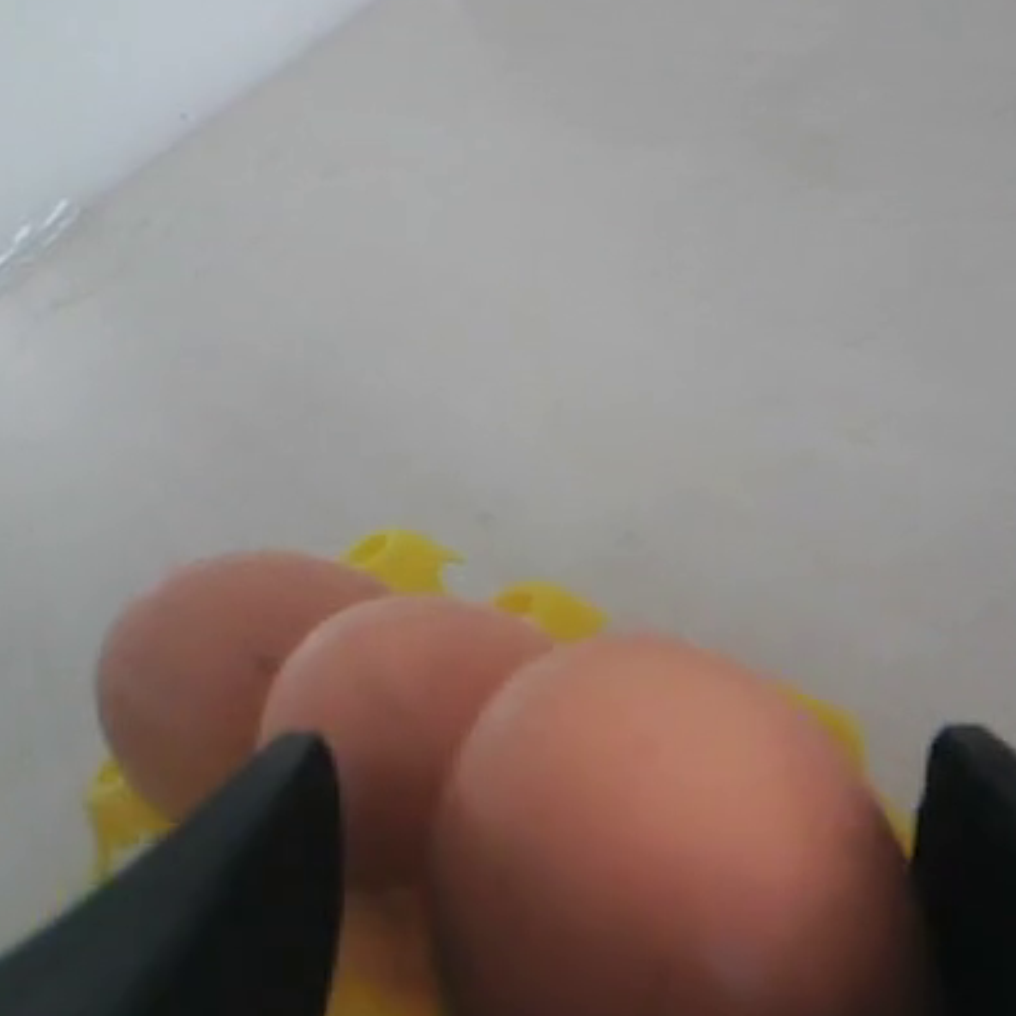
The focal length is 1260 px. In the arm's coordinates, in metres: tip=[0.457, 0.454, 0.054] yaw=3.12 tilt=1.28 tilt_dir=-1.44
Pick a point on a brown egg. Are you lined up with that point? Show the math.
Brown egg: at (685, 893)
Spot straight below the gripper: (623, 816)
Error right in the picture ≈ 0.012 m
Error up in the picture ≈ -0.022 m
Picture right, in the arm's axes = (cos(yaw), sin(yaw)) = (cos(3.12), sin(3.12)) = (-1.000, 0.022)
Picture up, in the arm's axes = (-sin(yaw), cos(yaw)) = (-0.022, -1.000)
Move = error right × picture right + error up × picture up = 0.012 × (-1.000, 0.022) + (-0.022) × (-0.022, -1.000) = (-0.012, 0.022) m
Target = tip + move = (0.457, 0.454) + (-0.012, 0.022) = (0.445, 0.476) m
Distance to move = √((-0.012)² + 0.022²) = 0.025 m
Lined up (within 0.02 m)? 0.025 ≥ 0.02, so no
